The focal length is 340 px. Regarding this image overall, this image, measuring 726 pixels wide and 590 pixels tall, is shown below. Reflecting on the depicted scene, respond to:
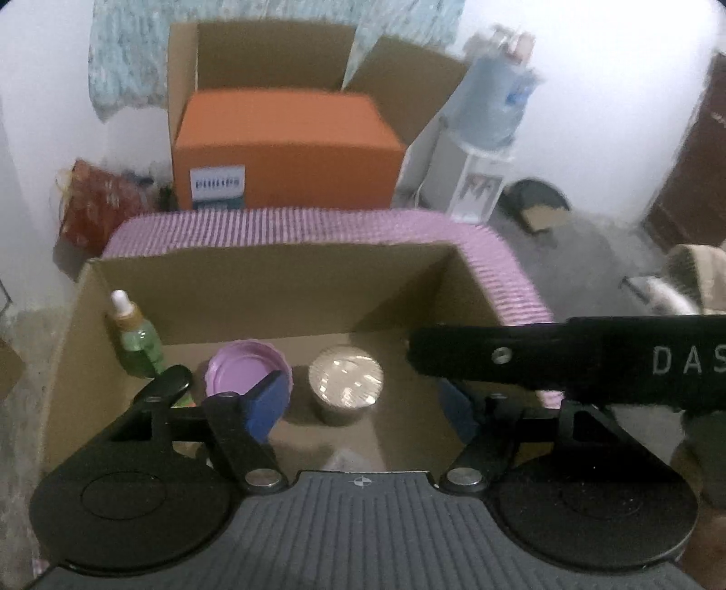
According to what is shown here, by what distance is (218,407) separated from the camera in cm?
9.0

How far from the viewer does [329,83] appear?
0.784m

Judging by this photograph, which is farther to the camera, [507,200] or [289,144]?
[507,200]

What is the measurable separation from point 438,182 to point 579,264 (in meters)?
0.830

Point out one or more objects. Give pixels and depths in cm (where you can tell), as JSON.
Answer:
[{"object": "larger open carton", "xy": [272, 54], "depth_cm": 66.7}, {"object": "water dispenser", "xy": [490, 118]}, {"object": "green dropper bottle", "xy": [135, 341], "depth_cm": 21.7}, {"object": "purple lid", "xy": [245, 371], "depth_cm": 26.6}, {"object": "open cardboard box", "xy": [272, 282], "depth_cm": 26.0}, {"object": "orange box", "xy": [290, 150], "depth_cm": 51.7}]

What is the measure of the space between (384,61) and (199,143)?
0.501 m

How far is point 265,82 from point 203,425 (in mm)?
900

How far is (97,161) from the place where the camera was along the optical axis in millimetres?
885

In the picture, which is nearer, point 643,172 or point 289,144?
point 289,144

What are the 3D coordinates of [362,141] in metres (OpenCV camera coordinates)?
(-0.004, -0.276, 0.556)

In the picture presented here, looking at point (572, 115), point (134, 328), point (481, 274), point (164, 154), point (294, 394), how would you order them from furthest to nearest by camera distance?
point (572, 115)
point (164, 154)
point (481, 274)
point (294, 394)
point (134, 328)

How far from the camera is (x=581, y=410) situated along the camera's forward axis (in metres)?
0.080

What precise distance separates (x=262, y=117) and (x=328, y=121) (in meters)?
0.121

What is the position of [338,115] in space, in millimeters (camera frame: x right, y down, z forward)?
(-51, -350, 587)

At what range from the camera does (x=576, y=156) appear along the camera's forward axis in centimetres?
156.0

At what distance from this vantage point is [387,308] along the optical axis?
12.40 inches

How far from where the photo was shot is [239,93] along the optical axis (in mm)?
562

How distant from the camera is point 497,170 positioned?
1241 millimetres
